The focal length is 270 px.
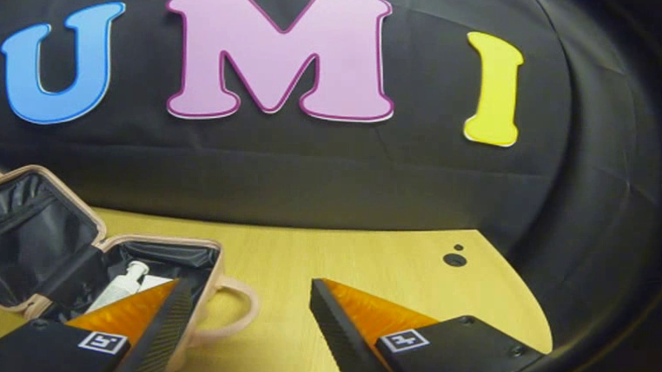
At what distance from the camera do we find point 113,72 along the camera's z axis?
28.2 cm

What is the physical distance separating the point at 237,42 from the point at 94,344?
16.57 inches

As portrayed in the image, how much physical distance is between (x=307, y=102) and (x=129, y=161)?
362 millimetres

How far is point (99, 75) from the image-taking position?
0.27 meters

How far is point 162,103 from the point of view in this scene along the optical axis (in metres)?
0.35

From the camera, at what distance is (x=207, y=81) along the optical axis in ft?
1.13

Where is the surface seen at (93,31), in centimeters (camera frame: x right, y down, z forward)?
(-35.9, -32.8, 21.7)

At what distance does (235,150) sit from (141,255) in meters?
0.29

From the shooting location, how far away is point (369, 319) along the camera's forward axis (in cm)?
10.1

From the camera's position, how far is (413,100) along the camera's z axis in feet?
1.42

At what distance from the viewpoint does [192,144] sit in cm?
40.9

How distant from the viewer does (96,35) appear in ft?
0.74

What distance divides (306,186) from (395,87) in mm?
278

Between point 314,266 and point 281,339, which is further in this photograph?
point 314,266

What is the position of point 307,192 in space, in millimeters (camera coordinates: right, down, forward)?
(-47, 16, 524)

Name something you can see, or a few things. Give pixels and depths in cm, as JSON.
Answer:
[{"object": "bench", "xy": [279, 328], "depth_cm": 32.8}, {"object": "suitcase", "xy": [70, 264], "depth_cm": 23.5}, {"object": "table", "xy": [348, 272], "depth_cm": 48.5}, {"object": "black cloth wall", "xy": [296, 168], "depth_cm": 48.2}]

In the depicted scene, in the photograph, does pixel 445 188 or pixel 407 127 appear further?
pixel 445 188

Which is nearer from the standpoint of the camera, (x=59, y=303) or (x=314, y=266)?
(x=59, y=303)
